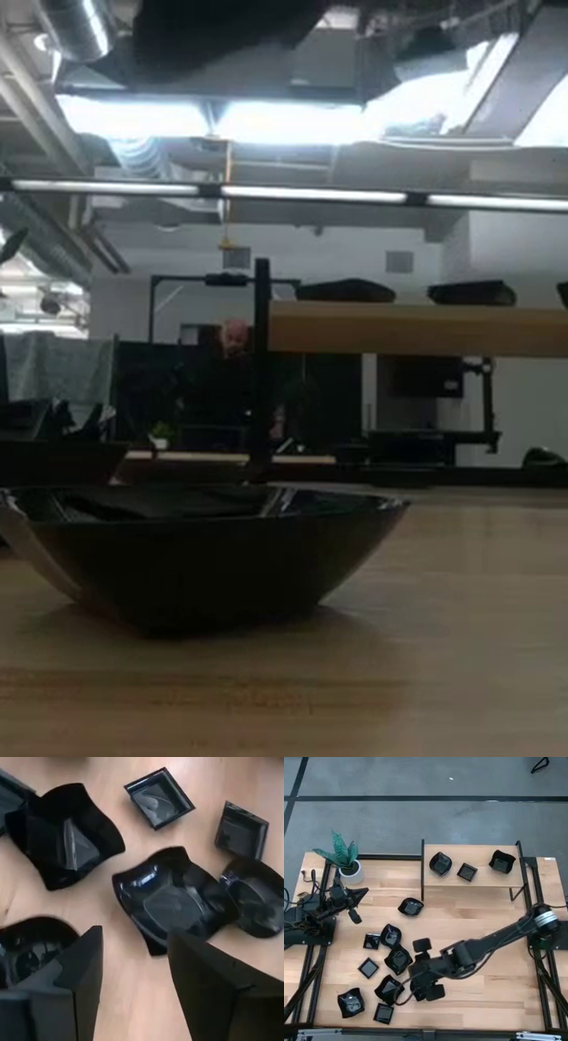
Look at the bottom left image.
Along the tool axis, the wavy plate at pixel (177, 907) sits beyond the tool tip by one hundred thirty millimetres.
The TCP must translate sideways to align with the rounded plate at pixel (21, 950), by eighty-seven millimetres left.
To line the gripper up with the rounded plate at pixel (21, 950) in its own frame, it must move sixty-seven millimetres down.
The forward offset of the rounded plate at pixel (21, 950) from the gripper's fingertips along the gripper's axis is one hundred millimetres.
